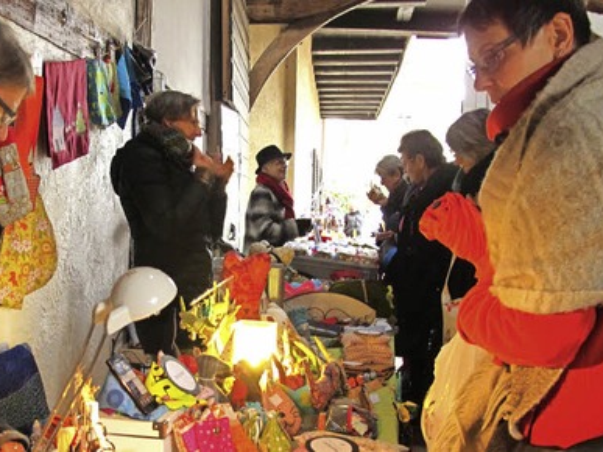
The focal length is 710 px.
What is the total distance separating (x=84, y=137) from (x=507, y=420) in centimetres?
211

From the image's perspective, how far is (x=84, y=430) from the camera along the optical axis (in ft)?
4.48

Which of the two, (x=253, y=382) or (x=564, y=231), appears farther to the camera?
(x=253, y=382)

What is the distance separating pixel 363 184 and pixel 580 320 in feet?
84.9

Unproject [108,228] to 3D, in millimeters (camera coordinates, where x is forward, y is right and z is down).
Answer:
(3562, -996, 12)

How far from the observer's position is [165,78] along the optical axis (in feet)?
14.9

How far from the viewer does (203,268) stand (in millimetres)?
3114

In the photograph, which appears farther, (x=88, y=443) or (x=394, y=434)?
(x=394, y=434)

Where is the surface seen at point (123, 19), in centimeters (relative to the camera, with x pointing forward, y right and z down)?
(365, -94, -109)

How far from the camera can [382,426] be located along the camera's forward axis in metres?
1.98

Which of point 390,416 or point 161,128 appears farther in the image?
point 161,128

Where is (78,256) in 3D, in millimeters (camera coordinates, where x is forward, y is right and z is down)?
(3031, -982, 134)

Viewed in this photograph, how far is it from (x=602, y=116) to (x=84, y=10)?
2.44 m

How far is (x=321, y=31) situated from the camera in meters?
9.06

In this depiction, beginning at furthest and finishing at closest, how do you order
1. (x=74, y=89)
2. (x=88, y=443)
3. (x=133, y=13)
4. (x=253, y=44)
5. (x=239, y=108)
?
(x=253, y=44) → (x=239, y=108) → (x=133, y=13) → (x=74, y=89) → (x=88, y=443)

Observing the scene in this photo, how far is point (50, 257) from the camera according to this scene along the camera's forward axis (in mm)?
2253

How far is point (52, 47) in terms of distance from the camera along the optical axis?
8.42 ft

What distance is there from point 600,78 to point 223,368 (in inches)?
50.4

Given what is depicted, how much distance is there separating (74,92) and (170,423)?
1631mm

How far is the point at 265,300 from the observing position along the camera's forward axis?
2.71m

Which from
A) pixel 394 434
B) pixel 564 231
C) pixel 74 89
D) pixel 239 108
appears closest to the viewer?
pixel 564 231

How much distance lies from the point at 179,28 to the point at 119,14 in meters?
1.43

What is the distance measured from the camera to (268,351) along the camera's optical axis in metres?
2.07
